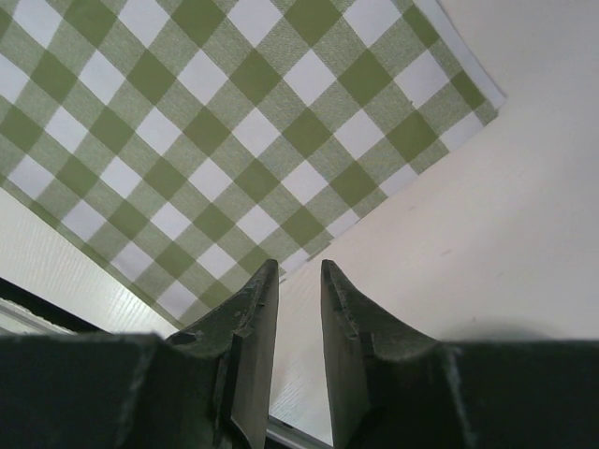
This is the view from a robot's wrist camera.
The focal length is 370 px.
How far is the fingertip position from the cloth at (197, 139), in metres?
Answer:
0.146
